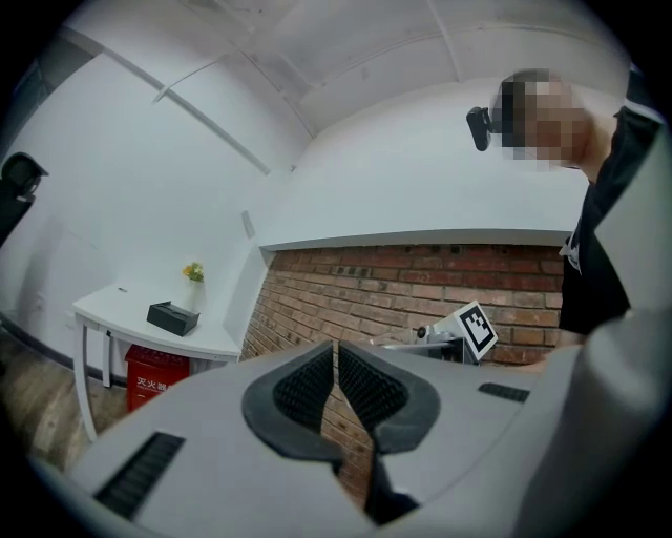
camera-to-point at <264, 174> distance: 1293 millimetres
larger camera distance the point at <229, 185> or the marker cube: the point at <229, 185>
